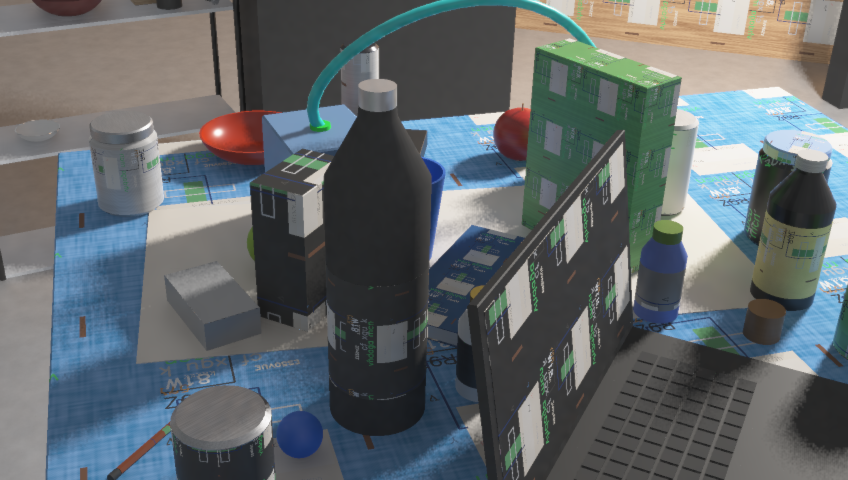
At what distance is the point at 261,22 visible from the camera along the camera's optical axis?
7.383ft

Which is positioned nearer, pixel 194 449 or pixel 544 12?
pixel 194 449

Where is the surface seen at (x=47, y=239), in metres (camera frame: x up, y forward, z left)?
(0.001, 2.674, 0.982)

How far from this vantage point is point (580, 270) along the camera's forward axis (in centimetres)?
87.7

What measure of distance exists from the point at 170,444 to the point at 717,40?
12.123 ft

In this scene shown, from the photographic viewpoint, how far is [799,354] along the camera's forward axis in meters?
1.032

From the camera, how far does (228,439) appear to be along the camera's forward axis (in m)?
0.731

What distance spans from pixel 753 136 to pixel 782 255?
49.3 cm

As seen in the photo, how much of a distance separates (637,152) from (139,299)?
551 mm

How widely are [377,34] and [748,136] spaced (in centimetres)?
65.3

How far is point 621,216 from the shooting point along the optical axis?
0.975 metres

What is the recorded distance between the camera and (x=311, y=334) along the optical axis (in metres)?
1.042

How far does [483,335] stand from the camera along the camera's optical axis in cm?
70.0

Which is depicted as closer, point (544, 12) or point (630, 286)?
point (630, 286)

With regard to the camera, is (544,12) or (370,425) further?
(544,12)

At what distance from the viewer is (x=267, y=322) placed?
41.70 inches

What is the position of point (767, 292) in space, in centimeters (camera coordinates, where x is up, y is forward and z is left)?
(-5.6, 110.3, -37.0)
